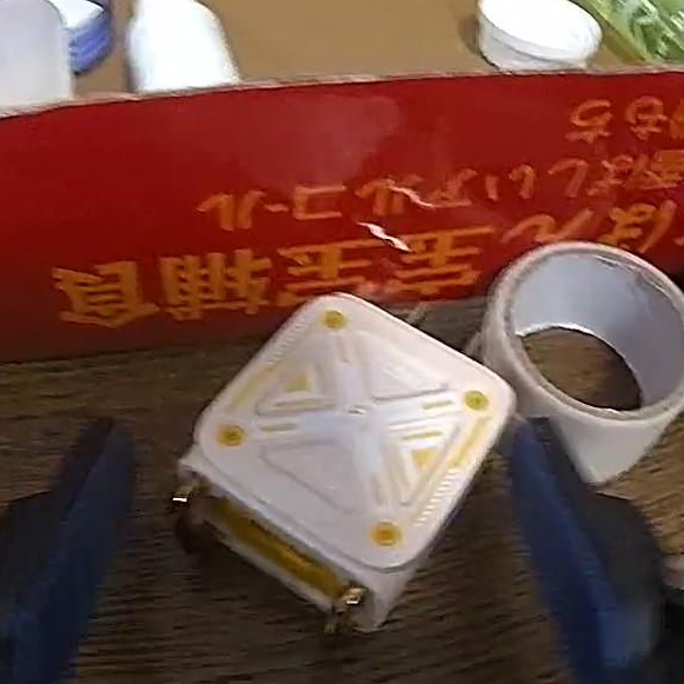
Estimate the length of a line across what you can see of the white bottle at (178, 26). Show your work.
True size ≈ 2.6 cm
Endpoints: (125, 33), (219, 22)
Size in pixels = sqrt((219 - 125)^2 + (33 - 22)^2) = 95 px
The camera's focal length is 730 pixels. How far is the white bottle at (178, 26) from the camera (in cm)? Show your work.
Distance from the camera = focal length * true size / size in pixels = 730 * 2.6 / 95 = 20.0 cm
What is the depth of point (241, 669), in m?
0.108
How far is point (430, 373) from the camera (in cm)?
11.4
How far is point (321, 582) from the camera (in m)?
0.102
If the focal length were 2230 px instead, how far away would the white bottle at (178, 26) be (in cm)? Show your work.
Distance from the camera = focal length * true size / size in pixels = 2230 * 2.6 / 95 = 61.0 cm
